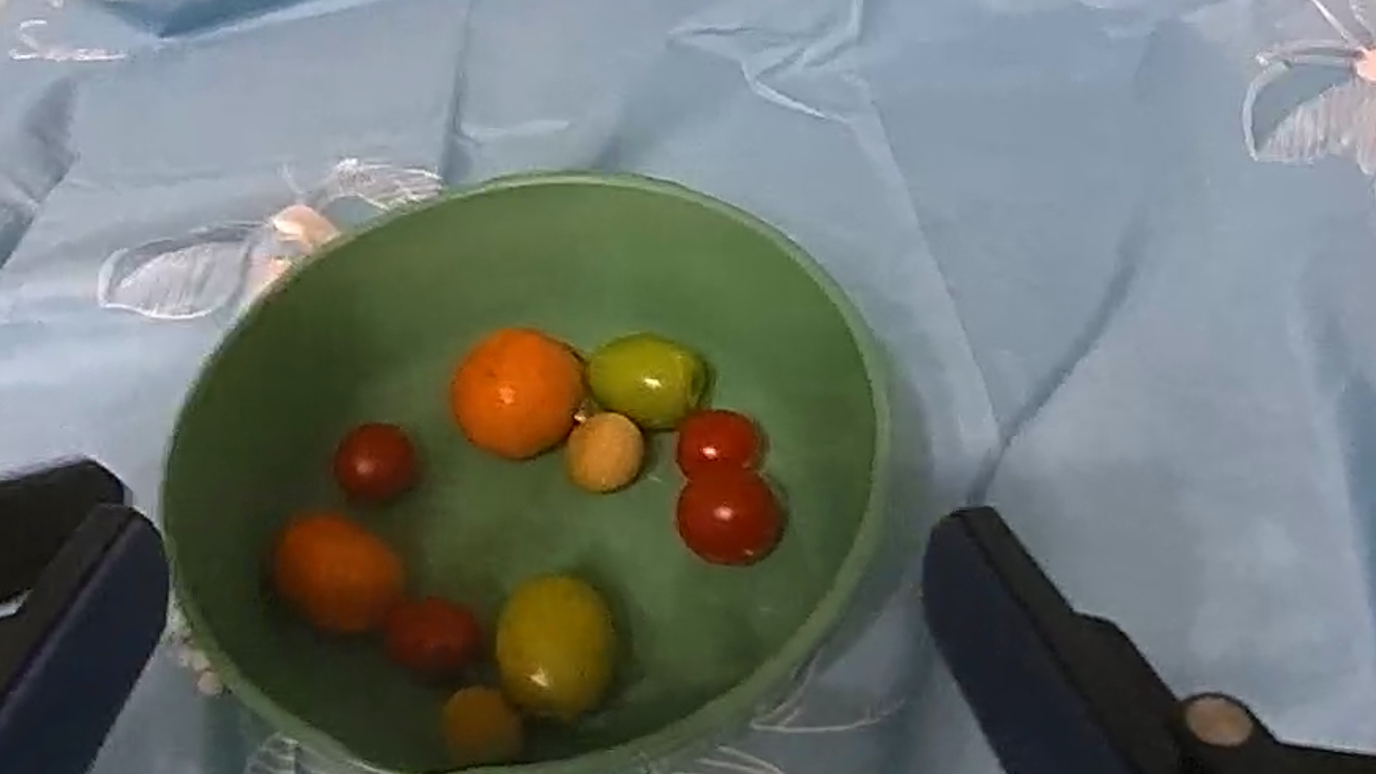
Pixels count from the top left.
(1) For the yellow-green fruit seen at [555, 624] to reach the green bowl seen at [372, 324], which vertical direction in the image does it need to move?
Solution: up
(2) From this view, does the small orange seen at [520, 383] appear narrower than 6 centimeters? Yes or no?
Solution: Yes.
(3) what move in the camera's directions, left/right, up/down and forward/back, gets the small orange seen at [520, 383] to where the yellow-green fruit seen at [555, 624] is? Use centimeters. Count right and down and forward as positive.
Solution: [+1.2, +6.0, -6.4]
